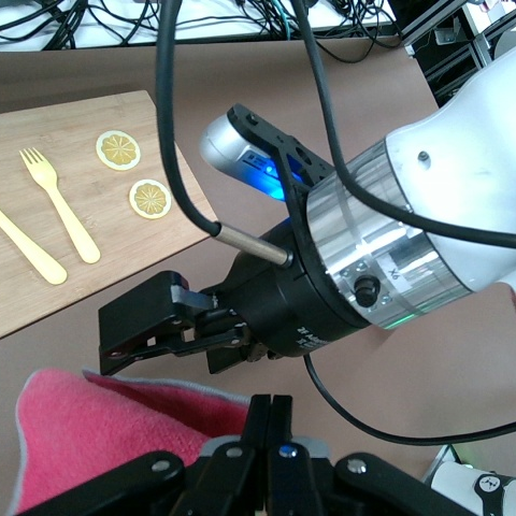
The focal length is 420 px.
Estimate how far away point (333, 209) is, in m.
0.245
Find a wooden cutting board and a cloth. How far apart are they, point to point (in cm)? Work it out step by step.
Wooden cutting board: at (3, 295), depth ≈ 46.8 cm
Cloth: at (86, 425), depth ≈ 22.7 cm
Gap across the image ≈ 22.3 cm
Depth gap = 46.8 - 22.7 = 24.1 cm
Distance = √(gap across the image² + depth gap²) = √(22.3² + 24.1²) = 32.8 cm
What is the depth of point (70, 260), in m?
0.519
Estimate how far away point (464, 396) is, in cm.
100.6
